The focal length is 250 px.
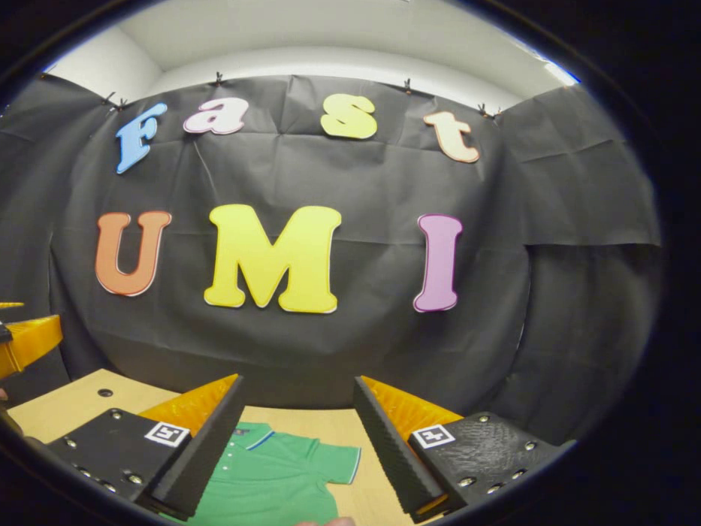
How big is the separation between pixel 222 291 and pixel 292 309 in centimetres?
19.4

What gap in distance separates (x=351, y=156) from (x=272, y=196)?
29.0cm

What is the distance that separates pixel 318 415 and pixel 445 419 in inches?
25.26

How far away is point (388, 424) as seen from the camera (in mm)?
80

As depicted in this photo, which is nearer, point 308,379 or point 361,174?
point 308,379

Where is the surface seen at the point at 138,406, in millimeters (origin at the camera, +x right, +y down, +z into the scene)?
(-543, 448, 335)

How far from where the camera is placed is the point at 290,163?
2.126 feet

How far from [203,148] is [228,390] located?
80.4 cm

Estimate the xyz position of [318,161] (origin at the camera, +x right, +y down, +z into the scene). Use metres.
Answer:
(-0.082, -0.352, 0.667)

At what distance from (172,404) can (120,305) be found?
0.719 m

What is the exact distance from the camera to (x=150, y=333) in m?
0.481

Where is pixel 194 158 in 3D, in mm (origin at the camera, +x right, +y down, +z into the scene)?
(-470, -389, 573)

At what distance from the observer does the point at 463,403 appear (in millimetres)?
684

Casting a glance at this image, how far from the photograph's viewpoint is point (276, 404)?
1.849 feet

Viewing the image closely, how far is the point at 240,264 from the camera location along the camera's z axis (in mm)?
576

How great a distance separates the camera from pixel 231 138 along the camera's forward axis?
0.617 metres

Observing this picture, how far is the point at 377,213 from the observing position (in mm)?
670

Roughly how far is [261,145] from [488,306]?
0.938 metres

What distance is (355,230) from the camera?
0.650 m

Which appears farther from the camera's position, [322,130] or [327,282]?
[322,130]
